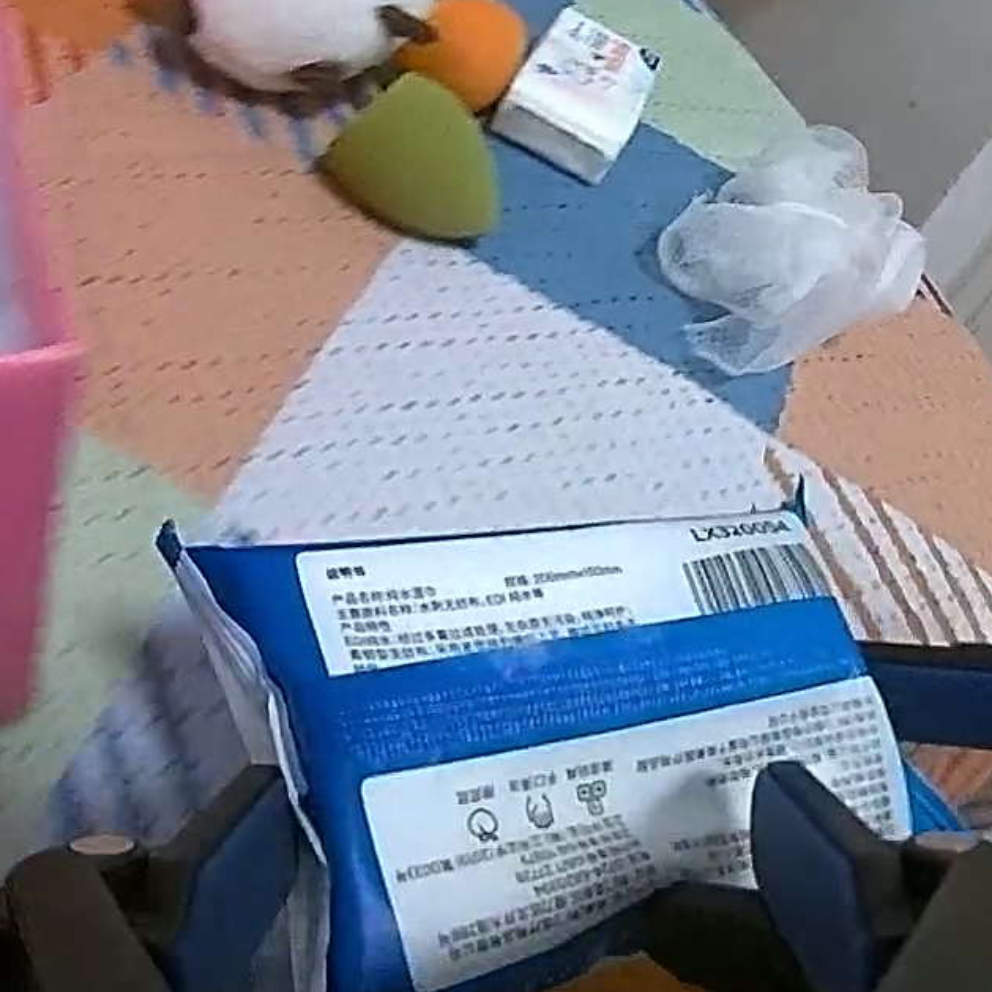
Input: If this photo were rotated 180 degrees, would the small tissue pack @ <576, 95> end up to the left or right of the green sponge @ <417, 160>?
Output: left
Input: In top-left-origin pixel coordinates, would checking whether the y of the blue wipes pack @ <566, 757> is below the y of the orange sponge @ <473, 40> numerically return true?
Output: no
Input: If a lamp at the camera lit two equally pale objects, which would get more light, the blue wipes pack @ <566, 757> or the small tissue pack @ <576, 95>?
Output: the blue wipes pack
